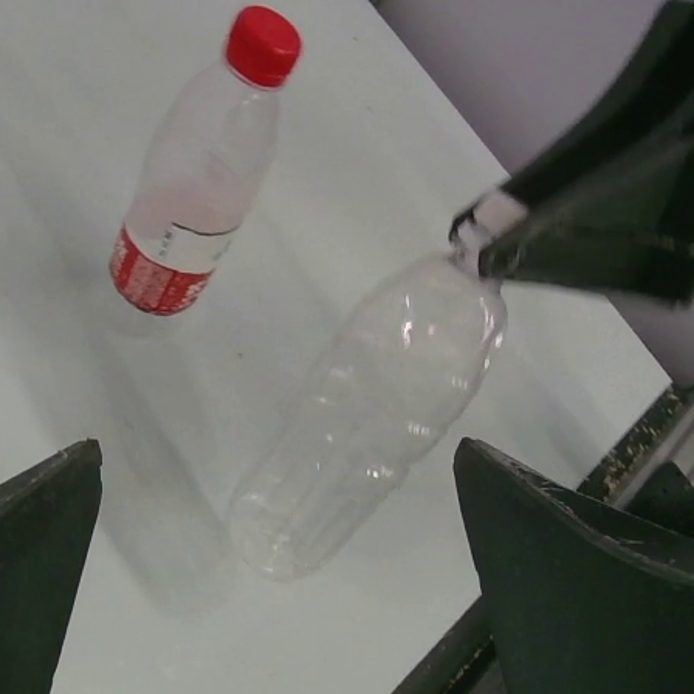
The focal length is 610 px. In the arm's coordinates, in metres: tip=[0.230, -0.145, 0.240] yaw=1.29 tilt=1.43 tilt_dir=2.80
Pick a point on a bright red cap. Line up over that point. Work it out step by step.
Bright red cap: at (264, 45)
Where the gripper would land: (97, 608)
Error right in the picture ≈ -0.001 m
Error up in the picture ≈ 0.189 m
Picture right, in the arm's axes = (cos(yaw), sin(yaw)) = (cos(1.29), sin(1.29)) = (0.277, 0.961)
Picture up, in the arm's axes = (-sin(yaw), cos(yaw)) = (-0.961, 0.277)
Move = error right · picture right + error up · picture up = -0.001 · (0.277, 0.961) + 0.189 · (-0.961, 0.277) = (-0.182, 0.051) m
New position = tip + move = (0.230, -0.145) + (-0.182, 0.051) = (0.048, -0.094) m
Length of the move = √((-0.182)² + 0.051²) = 0.189 m
Already lined up (within 0.02 m)? 0.189 ≥ 0.02, so no
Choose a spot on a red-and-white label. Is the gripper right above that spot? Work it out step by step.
Red-and-white label: at (152, 282)
Where the gripper would land: (97, 608)
Error right in the picture ≈ -0.007 m (measured in the arm's xy plane; from this camera angle, the point appears right of the landing spot)
Error up in the picture ≈ 0.174 m
Picture right, in the arm's axes = (cos(yaw), sin(yaw)) = (cos(1.29), sin(1.29)) = (0.277, 0.961)
Picture up, in the arm's axes = (-sin(yaw), cos(yaw)) = (-0.961, 0.277)
Move = error right · picture right + error up · picture up = -0.007 · (0.277, 0.961) + 0.174 · (-0.961, 0.277) = (-0.169, 0.041) m
New position = tip + move = (0.230, -0.145) + (-0.169, 0.041) = (0.061, -0.104) m
Length of the move = √((-0.169)² + 0.041²) = 0.174 m
Lined up (within 0.02 m)? 0.174 ≥ 0.02, so no
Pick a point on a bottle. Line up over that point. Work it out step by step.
Bottle: at (208, 158)
Where the gripper would land: (97, 608)
Error right in the picture ≈ -0.006 m (measured in the arm's xy plane; from this camera angle, the point appears right of the landing spot)
Error up in the picture ≈ 0.179 m
Picture right, in the arm's axes = (cos(yaw), sin(yaw)) = (cos(1.29), sin(1.29)) = (0.277, 0.961)
Picture up, in the arm's axes = (-sin(yaw), cos(yaw)) = (-0.961, 0.277)
Move = error right · picture right + error up · picture up = -0.006 · (0.277, 0.961) + 0.179 · (-0.961, 0.277) = (-0.174, 0.044) m
New position = tip + move = (0.230, -0.145) + (-0.174, 0.044) = (0.056, -0.101) m
Length of the move = √((-0.174)² + 0.044²) = 0.179 m
Already lined up (within 0.02 m)? 0.179 ≥ 0.02, so no
